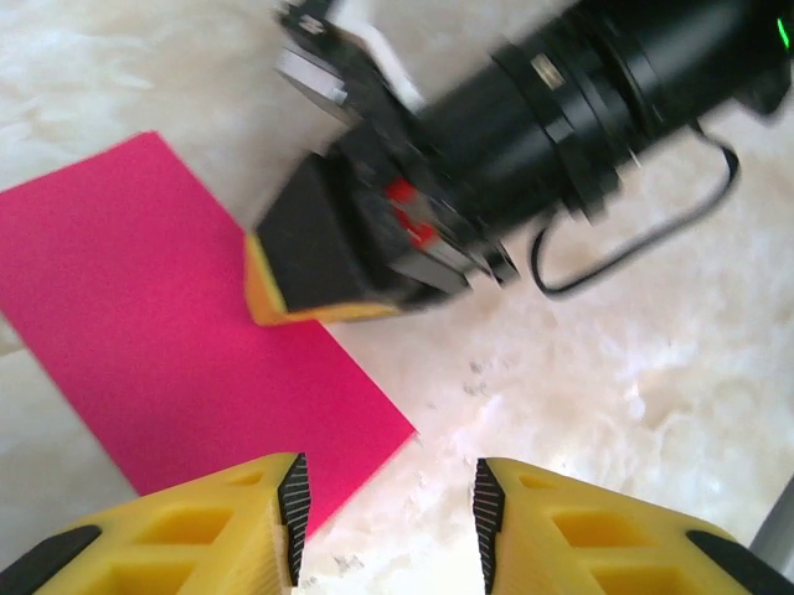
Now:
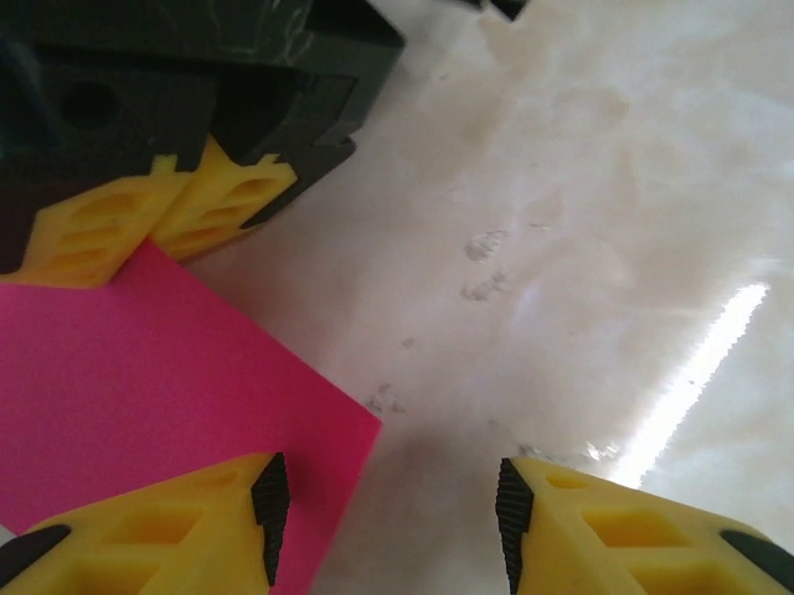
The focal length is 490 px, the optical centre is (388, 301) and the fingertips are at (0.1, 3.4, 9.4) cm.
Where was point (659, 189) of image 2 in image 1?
[564, 366]
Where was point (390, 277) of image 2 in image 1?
[429, 367]
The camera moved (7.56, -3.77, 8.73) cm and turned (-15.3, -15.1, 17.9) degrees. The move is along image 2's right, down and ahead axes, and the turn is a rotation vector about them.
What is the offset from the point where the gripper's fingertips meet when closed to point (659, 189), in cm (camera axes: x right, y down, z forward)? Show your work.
In image 1: (564, 366)
Lens distortion: small
With the camera's turn undone = (564, 366) rotated by (15.3, 15.1, -17.9) degrees = (724, 146)
Disparity in x = 724 - 659 = 65 px
Pixels from centre = 724 - 388 = 336 px
Depth = (focal length · move right - pixels from centre · move ahead) / disparity = (490 · 7.56 - 336 · 8.73) / 65 = (3704.4 - 2933.28) / 65 = 771.12 / 65 = 11.9 cm
Right of the camera = (x - centre x) · depth / focal length = (659 - 388) · 11.9 / 490 = 6.6 cm
Down from the camera = (y - centre y) · depth / focal length = (189 - 301) · 11.9 / 490 = -2.7 cm
Offset = (right, down, depth) - fingertips = (6.6, -2.7, 11.9) - (0.1, 3.4, 9.4) = (6.5, -6.1, 2.5) cm
Between the fingers? no
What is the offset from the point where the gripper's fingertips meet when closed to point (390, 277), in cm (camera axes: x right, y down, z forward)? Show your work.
In image 1: (429, 367)
Lens distortion: small
With the camera's turn undone = (429, 367) rotated by (15.3, 15.1, -17.9) degrees = (563, 199)
Disparity in x = 563 - 390 = 173 px
Pixels from centre = 563 - 388 = 175 px
Depth = (focal length · move right - pixels from centre · move ahead) / disparity = (490 · 7.56 - 175 · 8.73) / 173 = (3704.4 - 1527.75) / 173 = 2176.65 / 173 = 12.6 cm
Right of the camera = (x - centre x) · depth / focal length = (390 - 388) · 12.6 / 490 = 0.1 cm
Down from the camera = (y - centre y) · depth / focal length = (277 - 301) · 12.6 / 490 = -0.6 cm
Offset = (right, down, depth) - fingertips = (0.1, -0.6, 12.6) - (0.1, 3.4, 9.4) = (0.0, -4.0, 3.2) cm
Between the fingers? no
